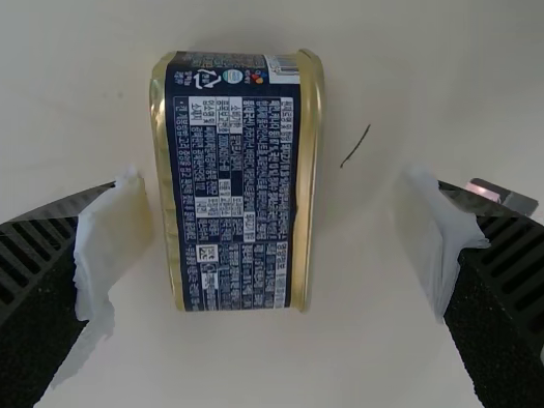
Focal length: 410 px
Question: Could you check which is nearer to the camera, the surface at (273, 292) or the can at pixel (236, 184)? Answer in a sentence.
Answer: The nearer one is the can at pixel (236, 184).

